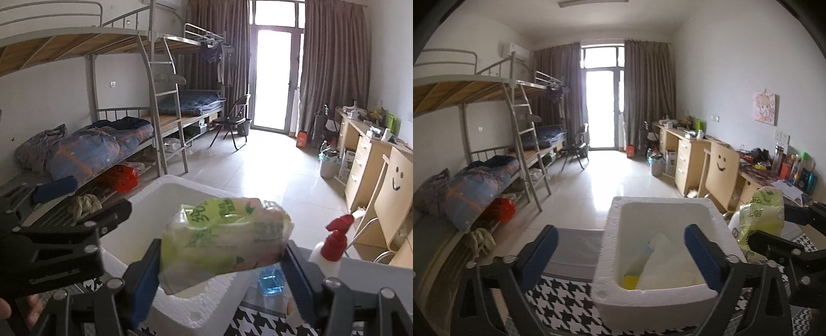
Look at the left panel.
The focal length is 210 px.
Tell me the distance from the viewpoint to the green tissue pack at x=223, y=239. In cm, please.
That's 9.1 cm.
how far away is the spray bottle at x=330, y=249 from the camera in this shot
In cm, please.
Somewhere near 17.7 cm.
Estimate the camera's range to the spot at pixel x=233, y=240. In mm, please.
I'd estimate 92 mm.
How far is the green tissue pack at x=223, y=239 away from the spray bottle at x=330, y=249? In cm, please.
Around 15.9 cm, point to point.
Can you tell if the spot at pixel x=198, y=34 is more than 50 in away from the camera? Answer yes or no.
Yes.
